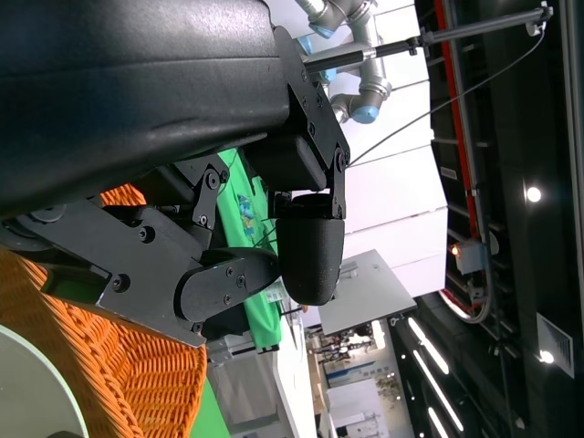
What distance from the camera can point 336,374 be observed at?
4332mm

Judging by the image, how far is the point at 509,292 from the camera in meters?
3.874

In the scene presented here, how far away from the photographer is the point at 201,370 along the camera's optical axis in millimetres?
403

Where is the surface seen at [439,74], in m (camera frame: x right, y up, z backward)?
(1.624, 1.672, -4.076)

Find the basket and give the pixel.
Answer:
(119, 384)

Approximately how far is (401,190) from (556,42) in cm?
179.6

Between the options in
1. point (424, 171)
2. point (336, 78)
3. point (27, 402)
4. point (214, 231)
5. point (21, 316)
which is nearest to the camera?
point (27, 402)

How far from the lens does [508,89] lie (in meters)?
2.846

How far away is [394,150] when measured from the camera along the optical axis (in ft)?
6.572

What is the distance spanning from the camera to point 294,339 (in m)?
1.464

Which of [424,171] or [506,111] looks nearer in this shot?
[424,171]

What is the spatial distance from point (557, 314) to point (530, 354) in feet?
1.779

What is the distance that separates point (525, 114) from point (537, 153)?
1.124 ft

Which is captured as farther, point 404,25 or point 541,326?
point 541,326

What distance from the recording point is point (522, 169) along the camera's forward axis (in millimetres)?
2946

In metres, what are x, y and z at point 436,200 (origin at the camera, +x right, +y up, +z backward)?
(0.829, 0.117, -2.133)

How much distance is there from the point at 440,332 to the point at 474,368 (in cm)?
59.9

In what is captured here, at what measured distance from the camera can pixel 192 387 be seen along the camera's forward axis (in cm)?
38.0
